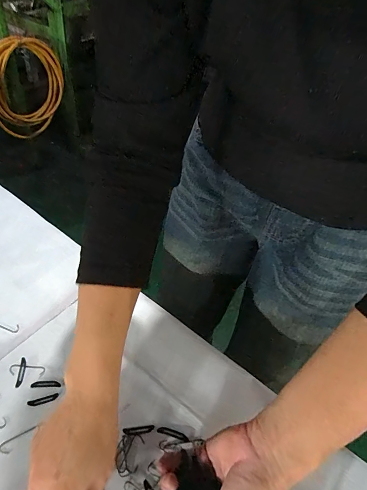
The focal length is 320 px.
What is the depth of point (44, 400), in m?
0.363
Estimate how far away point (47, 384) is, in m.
0.375
